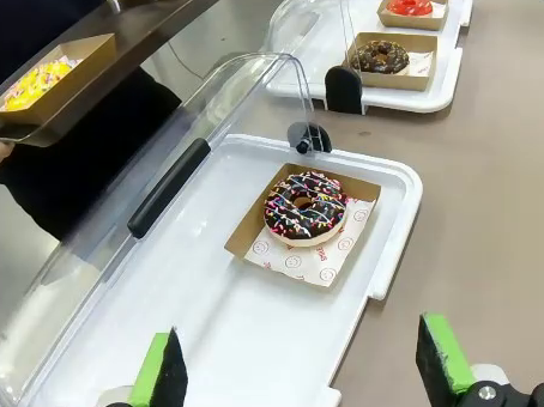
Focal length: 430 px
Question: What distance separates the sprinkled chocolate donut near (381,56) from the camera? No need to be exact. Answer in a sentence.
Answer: The camera is separated from the sprinkled chocolate donut near (381,56) by 26 in.

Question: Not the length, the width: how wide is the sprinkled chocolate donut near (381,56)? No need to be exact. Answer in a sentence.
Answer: To fit around the sprinkled chocolate donut near (381,56), the fingers should spread 4 in.

